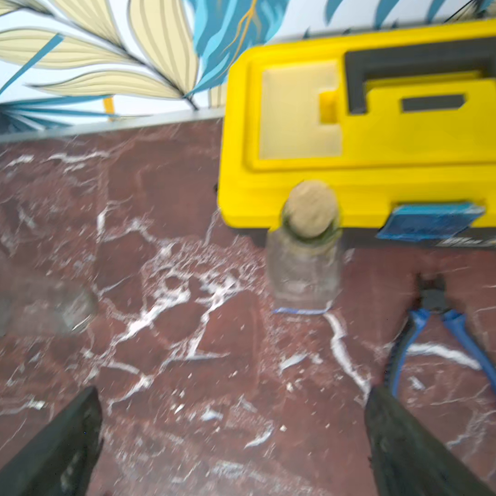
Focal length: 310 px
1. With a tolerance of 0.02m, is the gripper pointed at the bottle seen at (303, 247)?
No.
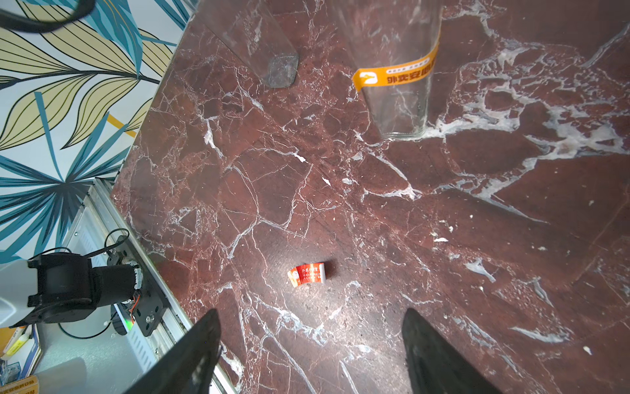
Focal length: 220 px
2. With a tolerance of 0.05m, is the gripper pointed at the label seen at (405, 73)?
No.
